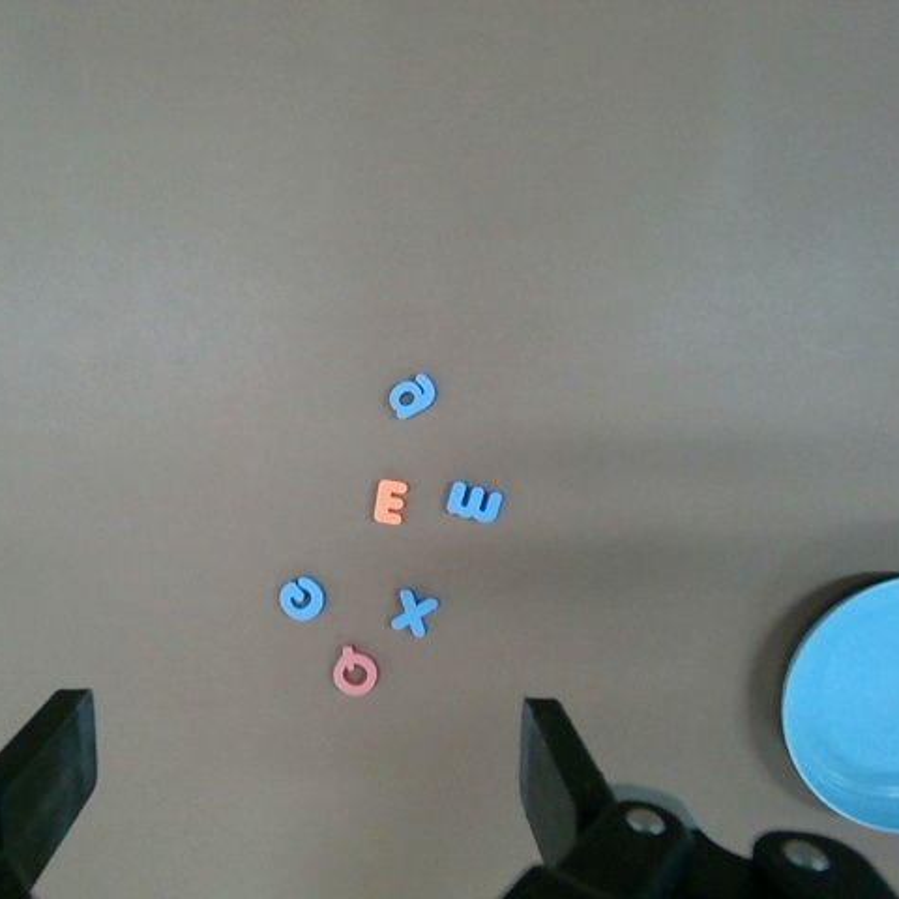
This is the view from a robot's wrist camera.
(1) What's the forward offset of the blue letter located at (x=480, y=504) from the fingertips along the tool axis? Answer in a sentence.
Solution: Along the tool axis, the blue letter located at (x=480, y=504) sits beyond the tool tip by 14.7 in.
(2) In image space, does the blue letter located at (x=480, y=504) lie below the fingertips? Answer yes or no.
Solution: No.
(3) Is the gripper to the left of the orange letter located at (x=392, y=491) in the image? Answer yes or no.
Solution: Yes
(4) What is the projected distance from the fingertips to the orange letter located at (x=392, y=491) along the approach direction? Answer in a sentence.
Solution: The orange letter located at (x=392, y=491) lies ahead of the gripper tips, along the gripper axis, by 14.7 in.
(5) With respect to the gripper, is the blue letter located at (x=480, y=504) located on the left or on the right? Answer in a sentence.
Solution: The blue letter located at (x=480, y=504) is positioned to the gripper's right.
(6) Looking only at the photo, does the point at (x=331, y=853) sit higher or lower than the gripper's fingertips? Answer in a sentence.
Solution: In the photo, the point at (x=331, y=853) appears lower than the gripper's fingertips.
